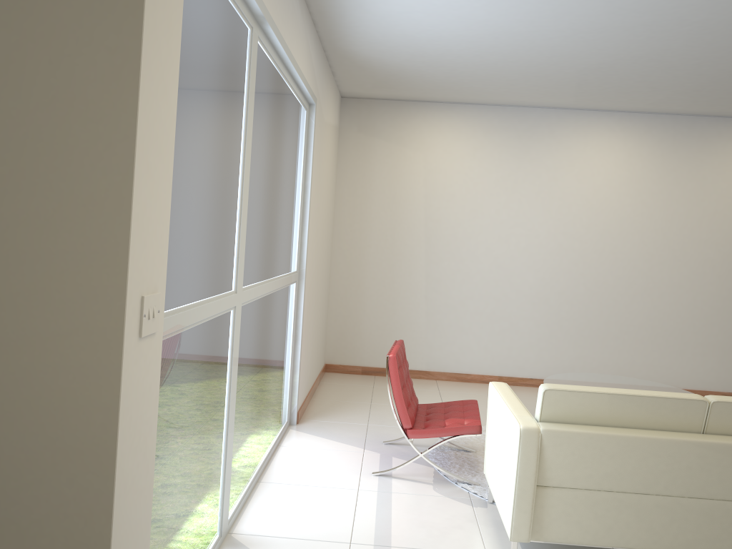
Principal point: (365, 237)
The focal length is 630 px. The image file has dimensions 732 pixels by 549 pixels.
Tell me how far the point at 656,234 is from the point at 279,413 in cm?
480

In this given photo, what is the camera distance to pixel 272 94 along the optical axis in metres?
3.80

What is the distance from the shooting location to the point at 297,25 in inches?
162

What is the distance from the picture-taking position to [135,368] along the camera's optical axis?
1580 mm

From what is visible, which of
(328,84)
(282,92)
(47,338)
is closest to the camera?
(47,338)

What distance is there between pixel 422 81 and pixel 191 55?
172 inches

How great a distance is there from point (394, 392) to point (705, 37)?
3418 millimetres

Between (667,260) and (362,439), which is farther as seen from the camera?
(667,260)

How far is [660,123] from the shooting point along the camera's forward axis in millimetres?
7160

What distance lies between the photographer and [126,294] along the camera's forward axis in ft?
4.93

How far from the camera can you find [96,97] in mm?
1507

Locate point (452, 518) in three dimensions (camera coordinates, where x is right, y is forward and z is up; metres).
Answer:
(0.49, 3.63, -1.61)

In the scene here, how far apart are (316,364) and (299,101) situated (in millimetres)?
2846

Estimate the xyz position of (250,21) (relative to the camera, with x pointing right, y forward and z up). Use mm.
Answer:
(-566, 3104, 1060)

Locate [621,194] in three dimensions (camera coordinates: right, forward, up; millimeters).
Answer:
(2899, 7179, 488)

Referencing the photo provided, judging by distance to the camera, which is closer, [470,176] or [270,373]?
[270,373]

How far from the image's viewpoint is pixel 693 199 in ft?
23.4

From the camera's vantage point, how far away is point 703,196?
7136 millimetres

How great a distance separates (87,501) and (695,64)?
551 cm

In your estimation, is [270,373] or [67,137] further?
[270,373]

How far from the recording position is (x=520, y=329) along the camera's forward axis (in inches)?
284

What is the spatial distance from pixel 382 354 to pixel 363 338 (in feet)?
0.94

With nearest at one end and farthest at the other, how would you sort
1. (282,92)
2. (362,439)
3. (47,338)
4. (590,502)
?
(47,338) → (590,502) → (282,92) → (362,439)
